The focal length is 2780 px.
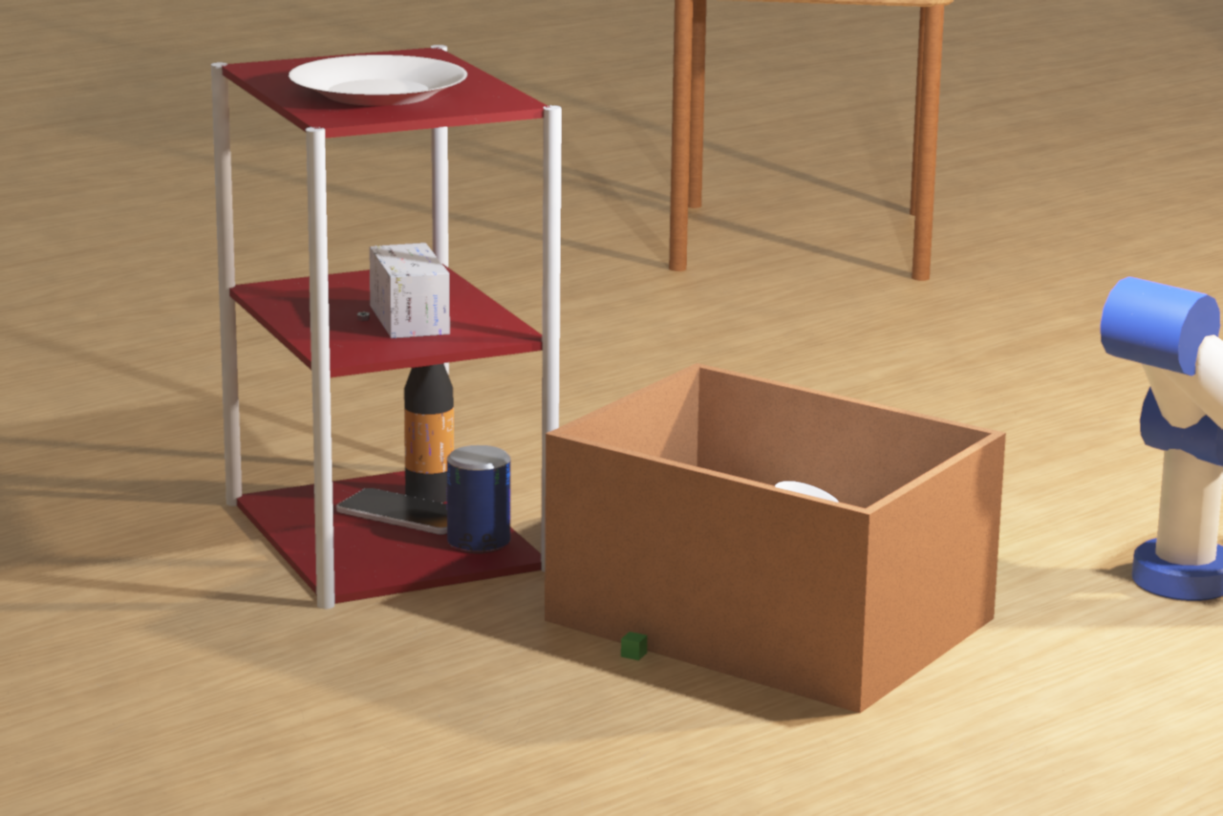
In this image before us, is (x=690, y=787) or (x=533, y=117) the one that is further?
(x=533, y=117)

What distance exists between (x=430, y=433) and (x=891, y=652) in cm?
71.4

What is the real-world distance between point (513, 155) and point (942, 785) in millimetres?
2527

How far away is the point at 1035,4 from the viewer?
645.4 centimetres

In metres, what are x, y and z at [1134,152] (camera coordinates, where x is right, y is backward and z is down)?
(0.964, -5.126, -0.471)

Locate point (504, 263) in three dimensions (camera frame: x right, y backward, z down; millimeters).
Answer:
(-170, -4389, -228)

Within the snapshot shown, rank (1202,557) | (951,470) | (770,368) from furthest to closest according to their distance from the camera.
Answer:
1. (770,368)
2. (1202,557)
3. (951,470)

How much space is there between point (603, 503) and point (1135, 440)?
968mm

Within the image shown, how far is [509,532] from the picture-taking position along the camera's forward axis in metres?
3.245

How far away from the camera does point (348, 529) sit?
10.794ft

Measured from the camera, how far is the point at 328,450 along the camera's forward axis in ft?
9.961

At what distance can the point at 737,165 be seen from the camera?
499.3 cm

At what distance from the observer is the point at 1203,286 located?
4321 millimetres

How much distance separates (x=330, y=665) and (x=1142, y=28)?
3749 millimetres

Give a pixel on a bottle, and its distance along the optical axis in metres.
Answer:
(428, 431), 3.341 metres

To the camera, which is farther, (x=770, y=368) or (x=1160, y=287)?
(x=770, y=368)

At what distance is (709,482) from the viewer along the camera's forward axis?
2.891m

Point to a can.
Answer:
(478, 499)

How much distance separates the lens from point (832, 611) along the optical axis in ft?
9.335
